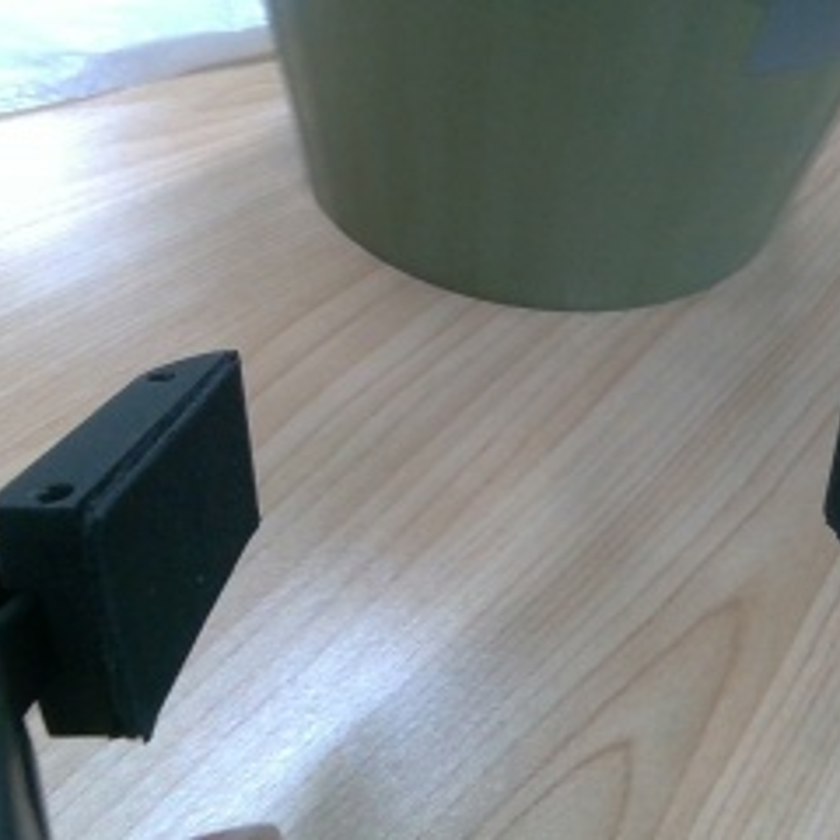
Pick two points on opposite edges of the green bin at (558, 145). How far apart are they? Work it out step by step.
Real size ≈ 13.9 cm
Opposite edges: (306, 155), (810, 155)
Size in the image = 810 − 306 = 504 px
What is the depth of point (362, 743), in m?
0.14
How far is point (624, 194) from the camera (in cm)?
18.1
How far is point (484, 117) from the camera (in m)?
0.17
